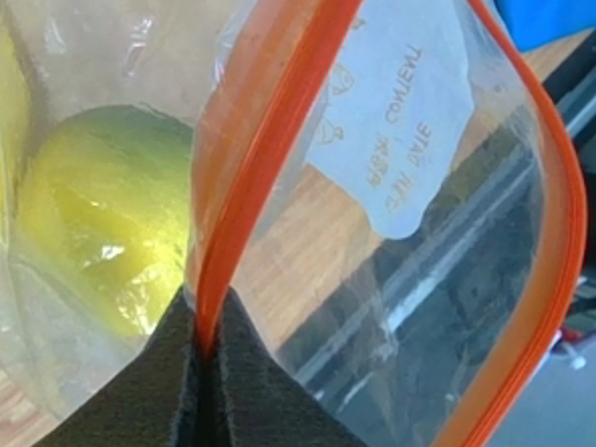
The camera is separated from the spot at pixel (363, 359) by 18.7 inches.
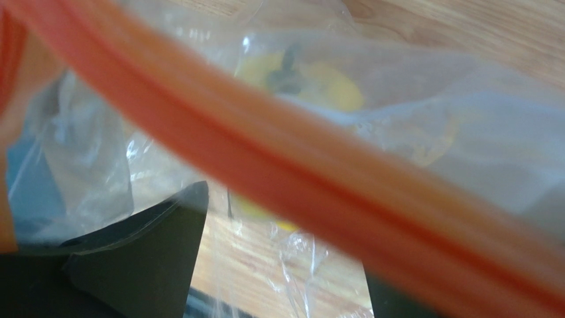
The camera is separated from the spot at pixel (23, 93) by 8.8 inches.
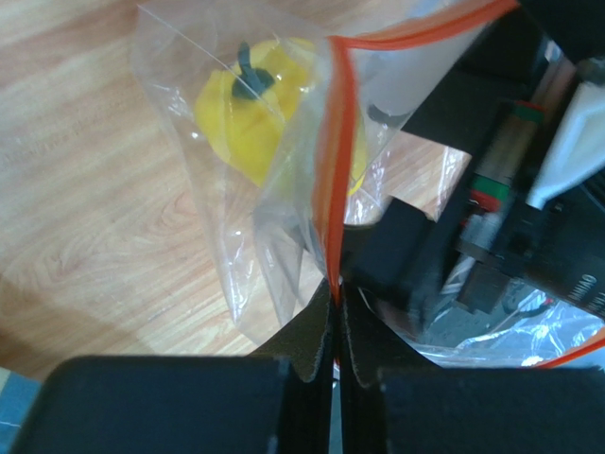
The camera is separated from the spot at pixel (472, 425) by 1.2 inches.
